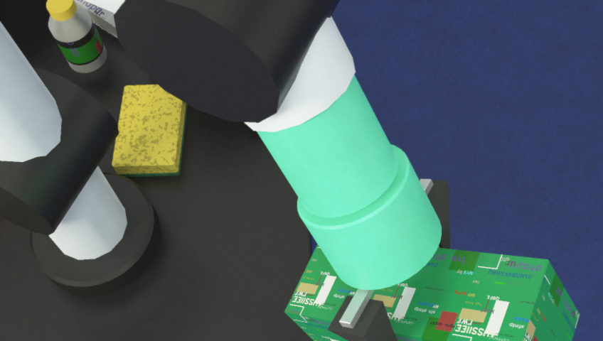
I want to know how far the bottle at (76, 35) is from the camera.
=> The camera is 91.6 centimetres from the bottle at (76, 35).
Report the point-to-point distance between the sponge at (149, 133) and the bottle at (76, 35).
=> About 14.4 centimetres, straight-line.
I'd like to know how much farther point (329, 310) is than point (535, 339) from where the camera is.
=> 8.3 centimetres more distance.
